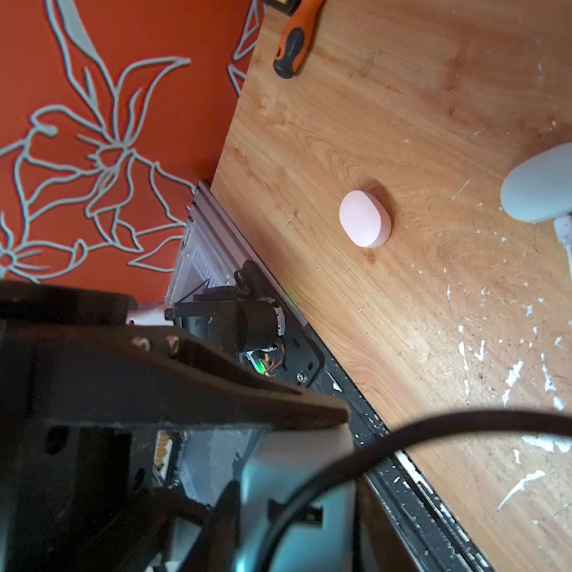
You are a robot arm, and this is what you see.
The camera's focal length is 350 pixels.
the smaller pink case width estimate (cm): 4.5
measured depth of the smaller pink case (cm): 34.8
